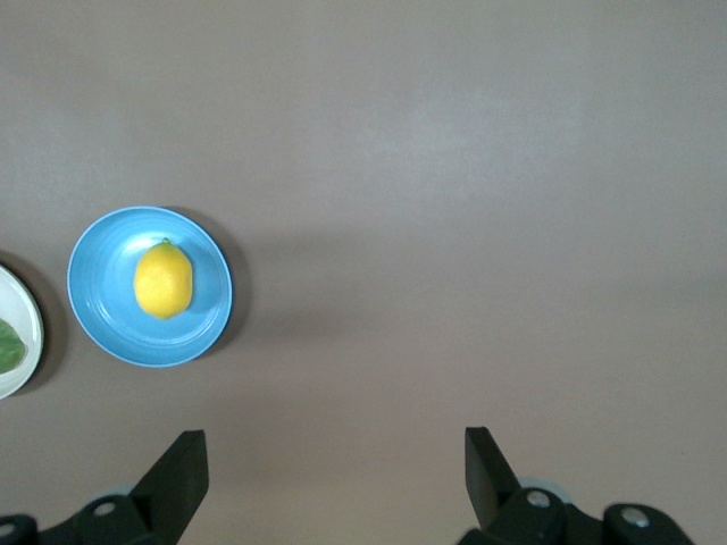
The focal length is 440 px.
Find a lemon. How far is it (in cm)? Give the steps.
Location: (163, 281)
Edges: (140, 305), (187, 258)
Size in pixels = √((187 − 140)² + (305 − 258)²) = 66 px
Physical size ≈ 7.3 cm
Depth = focal length × physical size ÷ size in pixels = 440 × 7.3 ÷ 66 = 48.7 cm
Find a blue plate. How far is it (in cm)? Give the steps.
Location: (102, 323)
Edges: (67, 287), (232, 287)
Size in pixels = 232 − 67 = 165 px
Physical size ≈ 20.2 cm
Depth = focal length × physical size ÷ size in pixels = 440 × 20.2 ÷ 165 = 53.9 cm
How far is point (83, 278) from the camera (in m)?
0.53
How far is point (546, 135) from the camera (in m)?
0.51
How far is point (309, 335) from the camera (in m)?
0.56
